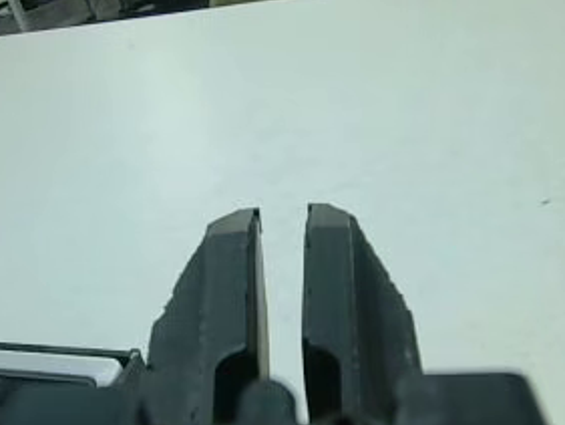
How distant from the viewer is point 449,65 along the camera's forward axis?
0.40 meters

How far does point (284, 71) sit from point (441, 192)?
220 millimetres

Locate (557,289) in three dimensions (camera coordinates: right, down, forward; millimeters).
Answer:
(96, 27, 205)

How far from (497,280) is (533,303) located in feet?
0.05

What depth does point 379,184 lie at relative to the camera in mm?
290

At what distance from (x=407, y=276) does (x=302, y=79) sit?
24.0 centimetres

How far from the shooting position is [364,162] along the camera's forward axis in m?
0.31

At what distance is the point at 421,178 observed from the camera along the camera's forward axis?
0.29m

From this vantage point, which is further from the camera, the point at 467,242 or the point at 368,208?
the point at 368,208

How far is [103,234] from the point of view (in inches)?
11.94

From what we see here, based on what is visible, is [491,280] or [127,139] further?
[127,139]

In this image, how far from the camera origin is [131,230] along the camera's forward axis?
0.30 meters

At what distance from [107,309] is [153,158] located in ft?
0.47

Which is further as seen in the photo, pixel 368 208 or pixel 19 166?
pixel 19 166

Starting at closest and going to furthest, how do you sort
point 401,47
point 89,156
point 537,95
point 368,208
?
point 368,208 → point 537,95 → point 89,156 → point 401,47

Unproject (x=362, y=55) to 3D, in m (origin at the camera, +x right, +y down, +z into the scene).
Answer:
(0.060, -0.116, 0.448)

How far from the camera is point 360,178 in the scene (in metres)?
0.30

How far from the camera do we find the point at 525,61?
1.241 feet

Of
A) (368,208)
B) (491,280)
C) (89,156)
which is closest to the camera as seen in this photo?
(491,280)

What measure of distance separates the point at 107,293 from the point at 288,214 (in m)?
0.09

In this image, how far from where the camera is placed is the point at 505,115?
1.061 ft

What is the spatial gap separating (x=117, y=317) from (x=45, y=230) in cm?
10.2

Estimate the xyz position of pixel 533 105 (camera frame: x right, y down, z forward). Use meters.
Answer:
(0.136, -0.057, 0.326)
